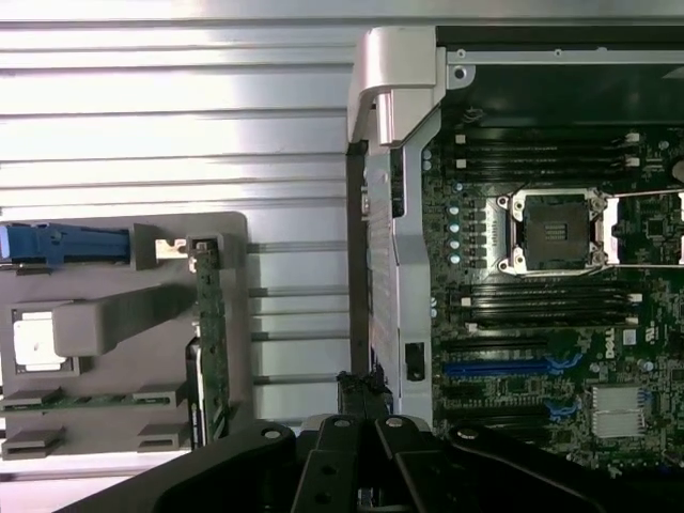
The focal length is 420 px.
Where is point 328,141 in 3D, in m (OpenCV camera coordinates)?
(-0.011, -0.107, 0.374)

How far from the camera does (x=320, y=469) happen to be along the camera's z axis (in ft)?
0.274

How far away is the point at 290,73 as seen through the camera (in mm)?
371

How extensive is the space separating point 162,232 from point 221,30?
0.186 metres

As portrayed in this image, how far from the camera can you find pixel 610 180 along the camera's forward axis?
36.2cm

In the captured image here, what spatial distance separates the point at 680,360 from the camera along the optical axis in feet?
1.218

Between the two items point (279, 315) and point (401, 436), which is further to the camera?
point (279, 315)

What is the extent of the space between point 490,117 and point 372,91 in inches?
6.30

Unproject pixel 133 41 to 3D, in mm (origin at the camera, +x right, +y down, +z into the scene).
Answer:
(-184, -195, 368)

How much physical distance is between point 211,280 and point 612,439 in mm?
373

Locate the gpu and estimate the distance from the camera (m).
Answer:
(211, 331), 0.312 m

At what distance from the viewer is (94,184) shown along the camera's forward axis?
37.1 centimetres

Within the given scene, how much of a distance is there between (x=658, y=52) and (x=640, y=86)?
0.171 feet

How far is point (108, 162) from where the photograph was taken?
14.65 inches

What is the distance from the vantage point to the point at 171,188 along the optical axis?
373mm

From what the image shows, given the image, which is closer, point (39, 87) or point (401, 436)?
point (401, 436)

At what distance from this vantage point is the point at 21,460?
1.236 feet
